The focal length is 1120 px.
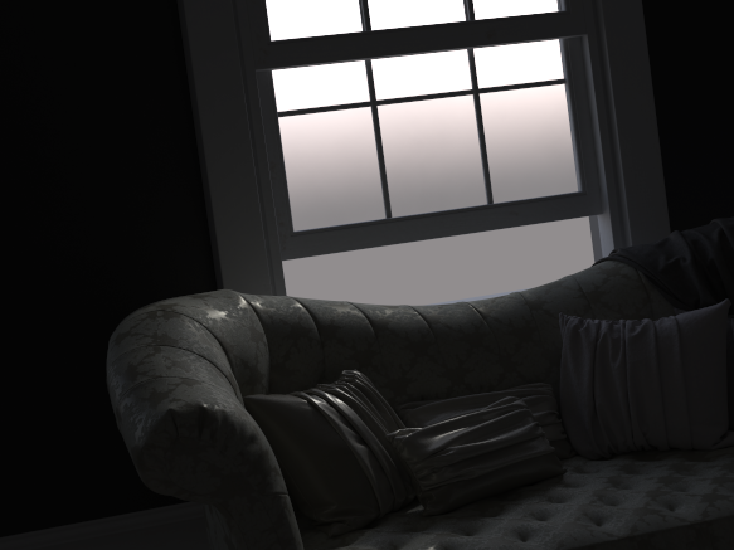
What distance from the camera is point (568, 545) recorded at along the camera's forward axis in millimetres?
2850

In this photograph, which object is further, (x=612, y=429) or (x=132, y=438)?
(x=612, y=429)

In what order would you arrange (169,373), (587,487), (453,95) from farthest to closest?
(453,95), (587,487), (169,373)

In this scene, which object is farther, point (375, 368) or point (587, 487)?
point (375, 368)

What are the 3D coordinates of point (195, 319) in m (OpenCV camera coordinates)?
(-0.49, 0.13, 3.20)

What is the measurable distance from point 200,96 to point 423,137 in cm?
92

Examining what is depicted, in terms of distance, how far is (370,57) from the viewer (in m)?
4.27

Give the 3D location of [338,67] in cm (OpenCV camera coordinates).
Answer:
(-11, -80, 431)

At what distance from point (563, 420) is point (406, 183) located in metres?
1.19

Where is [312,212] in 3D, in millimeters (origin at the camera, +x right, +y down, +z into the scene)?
(-209, -242, 4289)

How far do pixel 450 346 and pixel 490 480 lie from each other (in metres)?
0.65

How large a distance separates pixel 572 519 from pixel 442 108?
6.45ft

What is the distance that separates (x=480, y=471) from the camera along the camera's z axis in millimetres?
3187

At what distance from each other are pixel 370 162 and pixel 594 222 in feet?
3.93

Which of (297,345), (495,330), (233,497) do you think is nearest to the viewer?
(233,497)

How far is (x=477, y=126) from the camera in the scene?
4.49 metres

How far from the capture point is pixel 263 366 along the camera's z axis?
3374 mm

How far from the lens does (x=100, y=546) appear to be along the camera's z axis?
13.3 feet

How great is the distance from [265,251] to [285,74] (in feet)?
2.27

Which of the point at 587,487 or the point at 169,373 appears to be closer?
the point at 169,373

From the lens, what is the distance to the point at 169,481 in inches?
98.6

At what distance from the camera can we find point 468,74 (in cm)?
448

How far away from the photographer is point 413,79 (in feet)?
14.5
